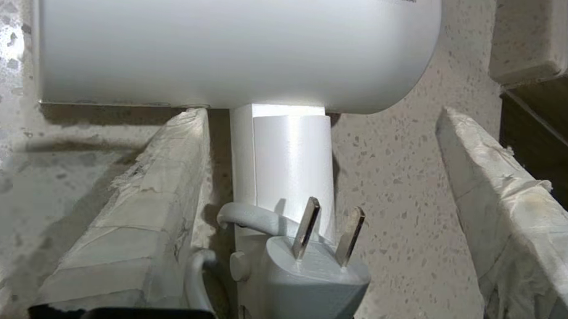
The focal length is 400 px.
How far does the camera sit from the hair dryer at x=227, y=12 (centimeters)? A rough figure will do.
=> 9 centimeters
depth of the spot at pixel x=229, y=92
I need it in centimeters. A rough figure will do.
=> 11 centimeters
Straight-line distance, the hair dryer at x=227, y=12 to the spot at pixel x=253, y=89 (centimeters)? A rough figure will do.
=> 2 centimeters
